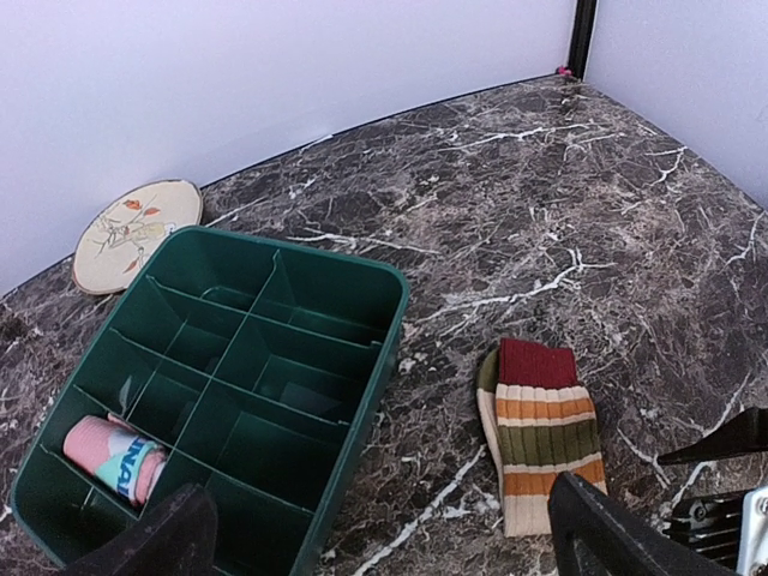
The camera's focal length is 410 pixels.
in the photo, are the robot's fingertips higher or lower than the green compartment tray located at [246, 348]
In the photo, the robot's fingertips appear lower than the green compartment tray located at [246, 348].
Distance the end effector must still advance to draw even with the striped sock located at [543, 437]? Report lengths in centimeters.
That'd be 15 centimeters.
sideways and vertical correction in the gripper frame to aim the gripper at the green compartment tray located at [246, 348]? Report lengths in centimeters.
The gripper should go 11 centimeters left and 9 centimeters down.
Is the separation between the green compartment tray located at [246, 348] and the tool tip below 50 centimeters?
Yes
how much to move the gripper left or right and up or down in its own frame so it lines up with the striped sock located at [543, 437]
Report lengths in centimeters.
The alignment correction needed for the striped sock located at [543, 437] in the gripper's frame is 13 centimeters right and 13 centimeters down.
